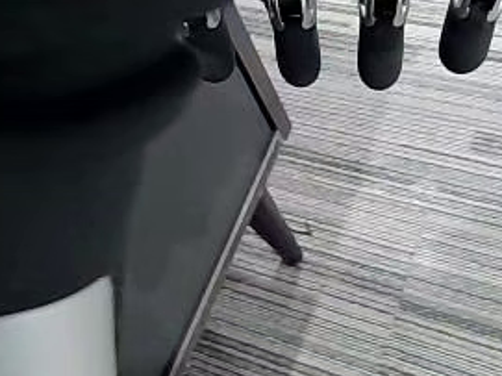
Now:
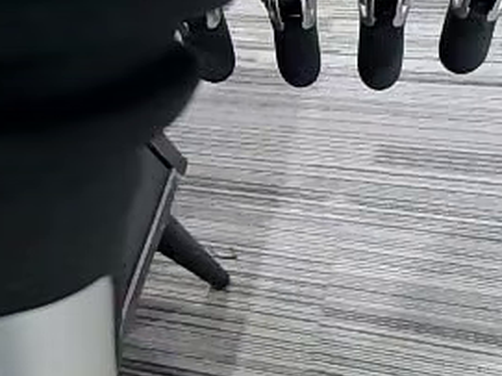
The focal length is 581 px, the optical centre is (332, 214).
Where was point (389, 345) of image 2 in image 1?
[471, 351]
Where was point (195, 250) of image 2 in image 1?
[275, 221]
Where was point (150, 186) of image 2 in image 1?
[253, 149]
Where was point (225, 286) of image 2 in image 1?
[296, 262]
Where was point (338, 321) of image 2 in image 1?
[415, 317]
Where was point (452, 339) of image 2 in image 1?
out of view
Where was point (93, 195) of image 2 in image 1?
on the gripper
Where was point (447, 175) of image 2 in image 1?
out of view
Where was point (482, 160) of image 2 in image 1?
out of view
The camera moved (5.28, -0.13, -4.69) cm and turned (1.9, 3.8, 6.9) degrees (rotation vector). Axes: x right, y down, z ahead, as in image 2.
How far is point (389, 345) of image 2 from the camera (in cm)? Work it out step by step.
Match in image 1: (471, 351)
Lens distortion: small
With the camera's turn undone = (471, 351) rotated by (-1.9, -3.8, -6.9) degrees = (448, 354)
Disparity in x = 448 - 389 = 59 px
Pixels from centre = 448 - 332 = 116 px
Depth = (focal length * move right - pixels from centre * move ahead) / disparity = (581 * 5.28 - 116 * (-4.69)) / 59 = (3067.68 - (-544.04)) / 59 = 3611.72 / 59 = 61.2 cm
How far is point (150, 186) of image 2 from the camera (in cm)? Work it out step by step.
Match in image 1: (253, 149)
Lens distortion: small
With the camera's turn undone = (253, 149) rotated by (-1.9, -3.8, -6.9) degrees = (208, 180)
Disparity in x = 208 - 150 = 58 px
Pixels from centre = 208 - 332 = -124 px
Depth = (focal length * move right - pixels from centre * move ahead) / disparity = (581 * 5.28 - (-124) * (-4.69)) / 58 = (3067.68 - 581.56) / 58 = 2486.12 / 58 = 42.9 cm
